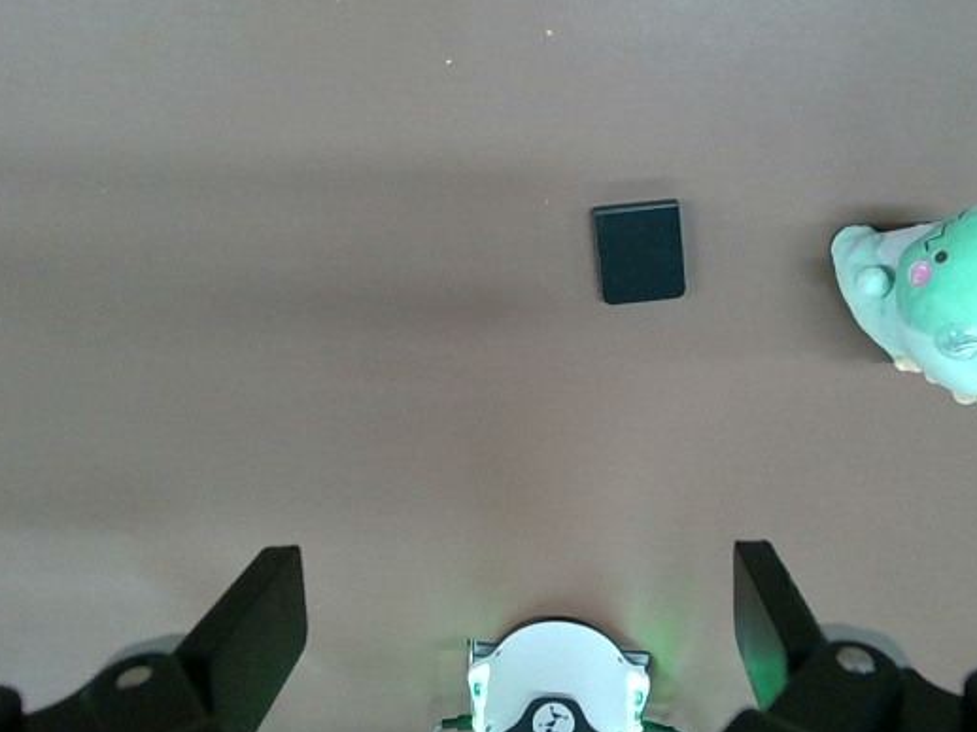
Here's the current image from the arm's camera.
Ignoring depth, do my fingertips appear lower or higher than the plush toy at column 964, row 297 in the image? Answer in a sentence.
The fingertips are lower in the image.
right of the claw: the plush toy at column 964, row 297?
Yes
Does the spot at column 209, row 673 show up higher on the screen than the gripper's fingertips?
No.
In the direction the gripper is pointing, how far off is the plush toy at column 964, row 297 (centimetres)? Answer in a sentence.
The forward offset of the plush toy at column 964, row 297 from the gripper's fingertips along the gripper's axis is 28.9 cm.
